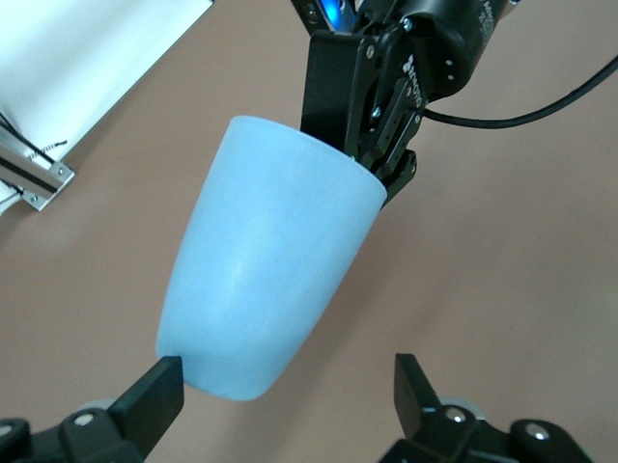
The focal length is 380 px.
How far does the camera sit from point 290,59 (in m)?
0.669

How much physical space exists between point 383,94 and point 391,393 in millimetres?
461

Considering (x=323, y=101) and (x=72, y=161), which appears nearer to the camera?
(x=323, y=101)

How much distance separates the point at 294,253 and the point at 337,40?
0.115 meters

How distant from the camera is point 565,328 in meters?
0.522

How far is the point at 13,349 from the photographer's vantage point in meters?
0.539

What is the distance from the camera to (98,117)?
631 mm

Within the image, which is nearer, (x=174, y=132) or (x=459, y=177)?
(x=459, y=177)

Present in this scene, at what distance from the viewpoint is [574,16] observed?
2.099 feet

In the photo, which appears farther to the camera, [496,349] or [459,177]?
[459,177]

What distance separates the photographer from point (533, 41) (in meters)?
0.631

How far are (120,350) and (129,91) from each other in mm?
432

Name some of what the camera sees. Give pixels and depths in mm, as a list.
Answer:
- cup (266, 280): 162 mm

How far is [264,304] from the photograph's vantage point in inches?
6.38

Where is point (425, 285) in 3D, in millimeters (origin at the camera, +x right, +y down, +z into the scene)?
(166, 74, 547)

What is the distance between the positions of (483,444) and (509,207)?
1.744 feet

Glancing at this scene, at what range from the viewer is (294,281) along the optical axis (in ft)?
0.544

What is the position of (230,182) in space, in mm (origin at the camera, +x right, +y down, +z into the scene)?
(-37, -24, 169)
